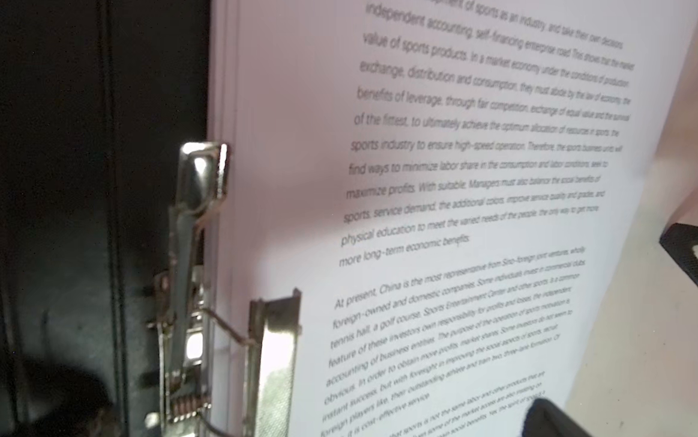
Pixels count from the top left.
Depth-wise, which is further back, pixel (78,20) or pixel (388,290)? Pixel (388,290).
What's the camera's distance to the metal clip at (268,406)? Around 4.1 inches.
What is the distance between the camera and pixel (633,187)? Around 8.6 inches.
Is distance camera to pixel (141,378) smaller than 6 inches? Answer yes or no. Yes.
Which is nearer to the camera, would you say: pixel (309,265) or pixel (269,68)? Pixel (269,68).
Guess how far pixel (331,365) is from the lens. Around 5.3 inches.
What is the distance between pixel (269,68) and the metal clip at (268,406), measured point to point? Around 3.1 inches.
